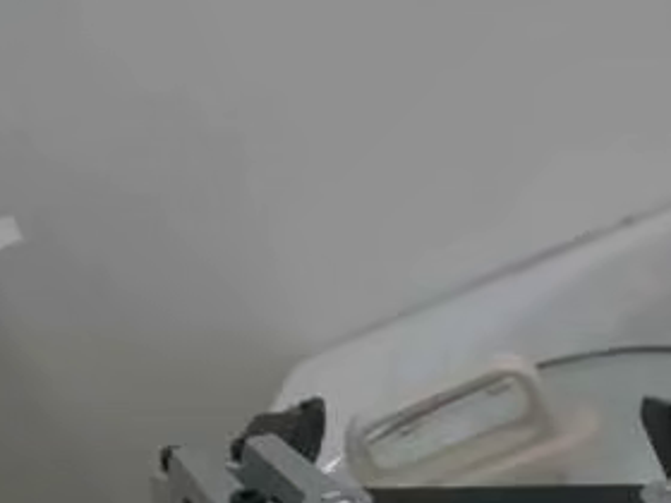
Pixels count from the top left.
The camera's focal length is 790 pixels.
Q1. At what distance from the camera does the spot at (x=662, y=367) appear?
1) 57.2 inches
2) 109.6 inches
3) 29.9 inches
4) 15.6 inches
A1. 4) 15.6 inches

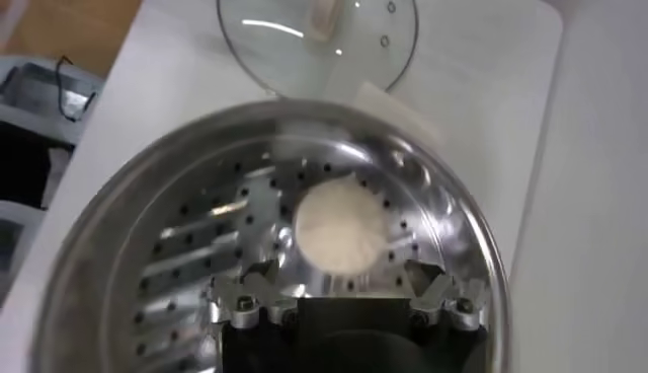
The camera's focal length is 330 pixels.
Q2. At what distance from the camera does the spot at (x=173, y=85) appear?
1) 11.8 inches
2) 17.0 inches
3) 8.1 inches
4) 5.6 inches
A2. 2) 17.0 inches

